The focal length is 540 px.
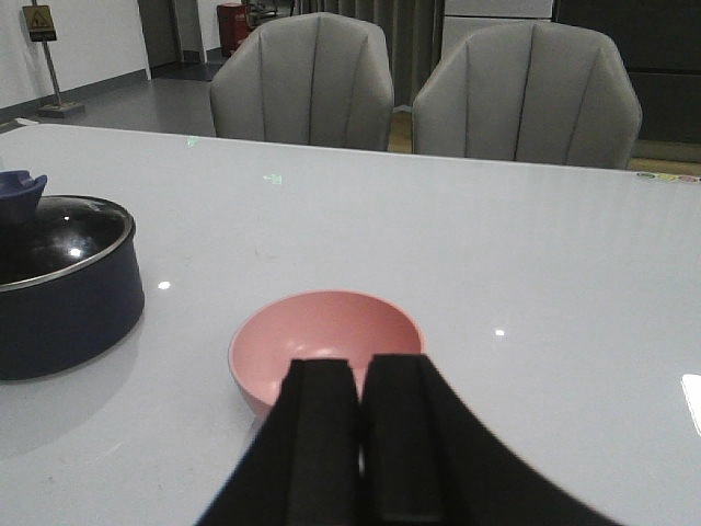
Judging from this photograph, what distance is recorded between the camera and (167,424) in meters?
0.388

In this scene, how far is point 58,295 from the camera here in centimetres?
39.9

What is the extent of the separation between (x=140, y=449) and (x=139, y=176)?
54.5cm

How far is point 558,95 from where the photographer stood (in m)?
1.192

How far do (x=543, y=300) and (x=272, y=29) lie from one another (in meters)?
1.115

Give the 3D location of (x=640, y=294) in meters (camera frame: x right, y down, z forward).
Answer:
(0.287, 0.043, 0.533)

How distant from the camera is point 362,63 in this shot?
4.282 ft

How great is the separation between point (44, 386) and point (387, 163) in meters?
0.591

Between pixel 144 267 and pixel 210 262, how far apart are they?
7.0 centimetres

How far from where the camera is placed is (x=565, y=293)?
0.536 meters

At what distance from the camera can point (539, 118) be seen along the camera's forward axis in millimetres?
1224

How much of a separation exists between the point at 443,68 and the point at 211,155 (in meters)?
0.592

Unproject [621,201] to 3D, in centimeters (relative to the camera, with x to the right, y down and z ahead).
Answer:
(36.7, -6.6, 72.8)

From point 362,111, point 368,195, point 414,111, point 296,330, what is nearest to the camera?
point 296,330

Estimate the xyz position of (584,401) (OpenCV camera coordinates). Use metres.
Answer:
(0.177, 0.113, 0.406)

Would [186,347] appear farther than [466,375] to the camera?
Yes

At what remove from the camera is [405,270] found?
576mm

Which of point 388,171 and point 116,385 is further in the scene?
point 388,171

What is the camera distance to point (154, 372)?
1.432 feet

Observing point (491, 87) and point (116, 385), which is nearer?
point (116, 385)

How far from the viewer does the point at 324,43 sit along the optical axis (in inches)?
53.87

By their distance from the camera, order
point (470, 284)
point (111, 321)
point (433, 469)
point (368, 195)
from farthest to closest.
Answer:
point (368, 195)
point (470, 284)
point (111, 321)
point (433, 469)

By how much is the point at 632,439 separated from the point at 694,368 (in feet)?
0.365
